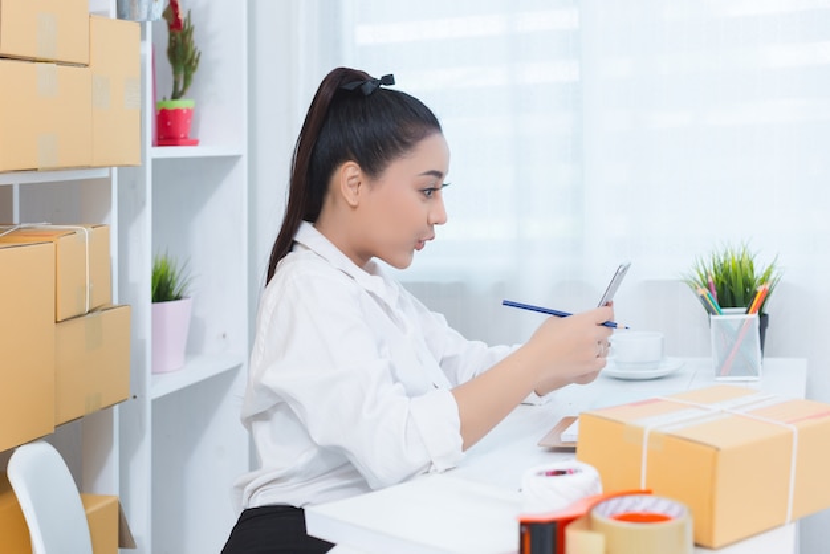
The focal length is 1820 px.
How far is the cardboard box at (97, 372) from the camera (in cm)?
244.4
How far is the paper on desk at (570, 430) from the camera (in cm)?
228.3
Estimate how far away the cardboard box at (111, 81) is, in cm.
250.2
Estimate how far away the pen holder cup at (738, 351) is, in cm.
265.2
